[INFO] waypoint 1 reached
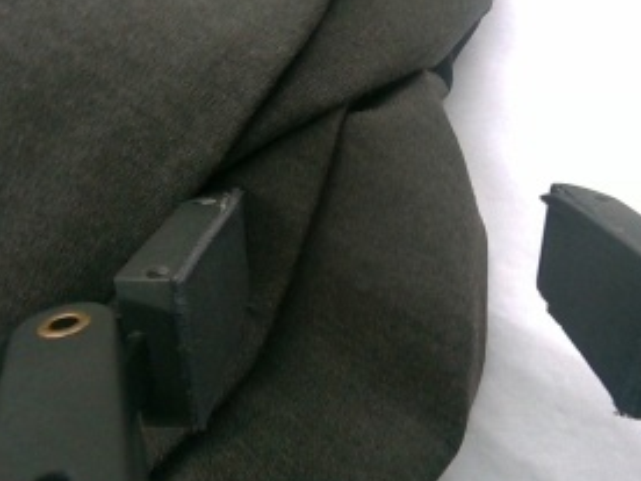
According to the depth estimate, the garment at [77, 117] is 12.4 centimetres from the camera.
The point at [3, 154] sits 11.2 centimetres from the camera.
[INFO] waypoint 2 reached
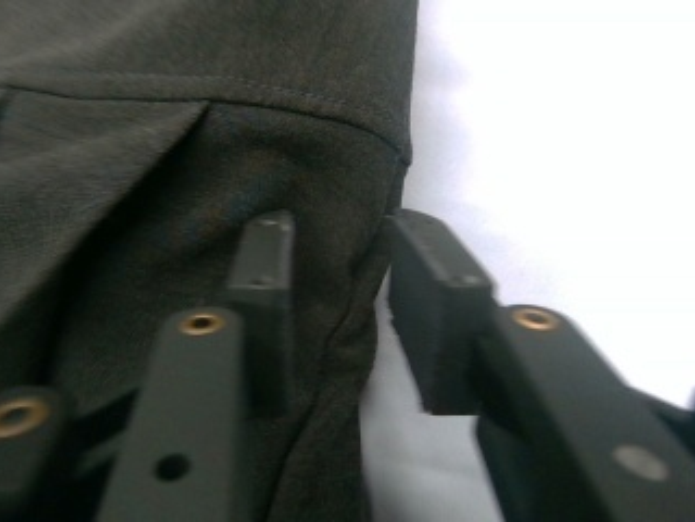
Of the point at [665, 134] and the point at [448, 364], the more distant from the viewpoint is the point at [665, 134].
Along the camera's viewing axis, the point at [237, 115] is 12.6 centimetres out.
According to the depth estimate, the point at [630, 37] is 14.9 centimetres from the camera.
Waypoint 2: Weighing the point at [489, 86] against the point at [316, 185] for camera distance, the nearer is the point at [316, 185].
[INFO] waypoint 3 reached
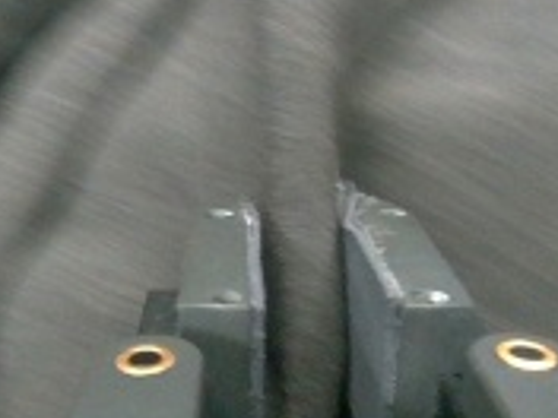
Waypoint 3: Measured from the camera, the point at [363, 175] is 12.3 centimetres away.
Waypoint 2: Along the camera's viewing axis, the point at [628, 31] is 15.0 centimetres out.
